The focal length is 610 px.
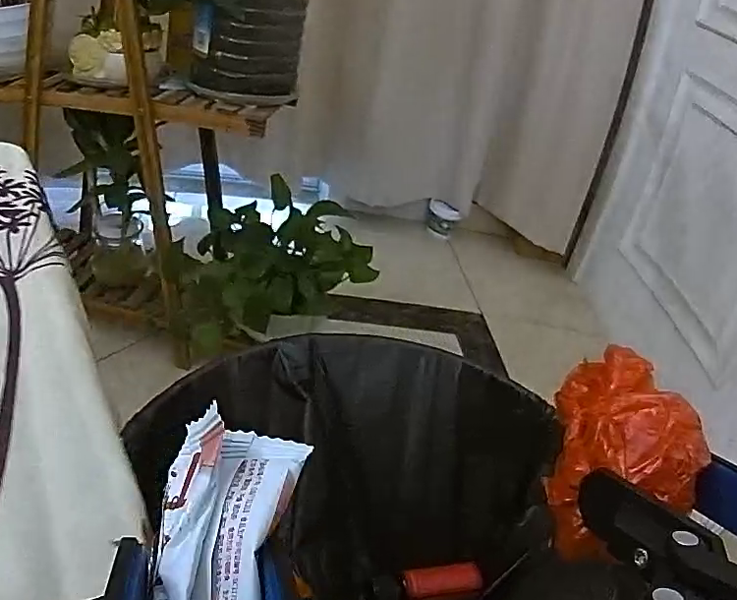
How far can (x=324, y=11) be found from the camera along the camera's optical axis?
4.557 feet

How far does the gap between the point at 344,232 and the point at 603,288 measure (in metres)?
0.950

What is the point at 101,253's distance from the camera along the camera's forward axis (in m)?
1.066

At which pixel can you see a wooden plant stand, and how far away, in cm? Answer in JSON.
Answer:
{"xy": [144, 100], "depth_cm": 82.8}

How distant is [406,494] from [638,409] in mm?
192

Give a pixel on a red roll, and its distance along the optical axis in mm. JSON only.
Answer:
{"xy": [439, 584], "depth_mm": 318}

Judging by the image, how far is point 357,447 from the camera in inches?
13.03

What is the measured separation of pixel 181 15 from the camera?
0.861 meters

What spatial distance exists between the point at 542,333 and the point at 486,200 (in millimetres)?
472

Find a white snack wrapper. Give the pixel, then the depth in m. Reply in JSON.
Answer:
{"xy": [228, 563], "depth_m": 0.100}

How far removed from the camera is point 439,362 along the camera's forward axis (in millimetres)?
347

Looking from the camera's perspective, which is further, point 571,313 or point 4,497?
point 571,313

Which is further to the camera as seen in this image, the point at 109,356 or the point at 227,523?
the point at 109,356

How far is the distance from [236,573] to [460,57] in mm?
1587

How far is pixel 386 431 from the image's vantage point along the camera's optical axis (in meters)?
0.338

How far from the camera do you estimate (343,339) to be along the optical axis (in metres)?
0.342

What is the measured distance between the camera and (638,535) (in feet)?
0.427

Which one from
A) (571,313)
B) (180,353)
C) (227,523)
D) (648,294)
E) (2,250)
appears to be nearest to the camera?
(227,523)

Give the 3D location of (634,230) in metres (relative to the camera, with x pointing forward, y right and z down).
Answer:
(1.518, 0.721, -0.207)

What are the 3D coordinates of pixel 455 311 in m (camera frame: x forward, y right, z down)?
(1.467, 0.212, 0.023)
